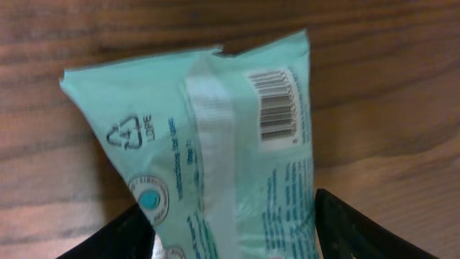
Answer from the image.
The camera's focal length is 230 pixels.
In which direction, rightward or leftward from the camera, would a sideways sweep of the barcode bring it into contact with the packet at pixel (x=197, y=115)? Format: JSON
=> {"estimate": "leftward"}
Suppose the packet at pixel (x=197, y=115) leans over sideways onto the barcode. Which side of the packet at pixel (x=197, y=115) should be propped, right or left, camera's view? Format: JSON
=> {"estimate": "right"}
